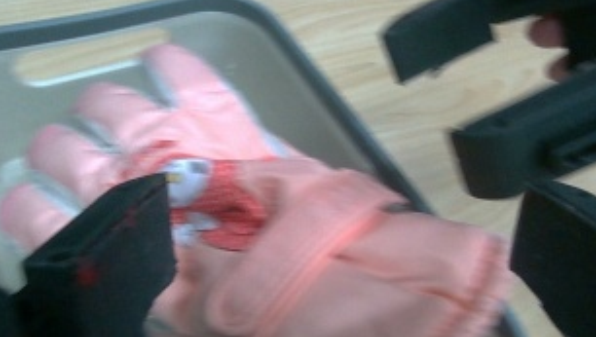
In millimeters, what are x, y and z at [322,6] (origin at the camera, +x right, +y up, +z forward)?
(24, 159, 421)

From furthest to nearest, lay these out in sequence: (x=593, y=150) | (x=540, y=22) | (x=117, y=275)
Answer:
(x=540, y=22) > (x=593, y=150) > (x=117, y=275)

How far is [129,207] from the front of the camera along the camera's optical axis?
3.16 inches

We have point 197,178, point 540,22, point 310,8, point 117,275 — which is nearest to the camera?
point 117,275

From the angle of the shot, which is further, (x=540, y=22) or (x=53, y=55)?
(x=53, y=55)

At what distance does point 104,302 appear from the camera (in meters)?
0.07

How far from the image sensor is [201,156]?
0.480 ft

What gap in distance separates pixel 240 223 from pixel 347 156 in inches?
3.76

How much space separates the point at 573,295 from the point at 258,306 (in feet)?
0.26

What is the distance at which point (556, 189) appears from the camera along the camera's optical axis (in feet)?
0.27

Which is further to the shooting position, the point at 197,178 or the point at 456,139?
the point at 197,178

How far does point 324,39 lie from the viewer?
392 millimetres

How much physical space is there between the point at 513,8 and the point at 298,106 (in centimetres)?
11.9

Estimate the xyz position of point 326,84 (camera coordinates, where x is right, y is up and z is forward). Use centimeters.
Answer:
(1.5, 4.4, 22.6)

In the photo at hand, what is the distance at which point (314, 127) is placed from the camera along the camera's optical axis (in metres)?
0.24

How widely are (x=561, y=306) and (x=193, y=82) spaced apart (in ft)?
0.48

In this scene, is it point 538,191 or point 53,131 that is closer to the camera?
point 538,191

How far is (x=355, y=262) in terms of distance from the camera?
0.12m

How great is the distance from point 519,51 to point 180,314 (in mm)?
444

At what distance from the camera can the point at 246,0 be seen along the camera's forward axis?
9.99 inches

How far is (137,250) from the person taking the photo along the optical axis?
0.08 m

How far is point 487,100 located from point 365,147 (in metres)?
0.23

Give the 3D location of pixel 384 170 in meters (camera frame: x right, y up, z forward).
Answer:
(0.042, -0.001, 0.203)
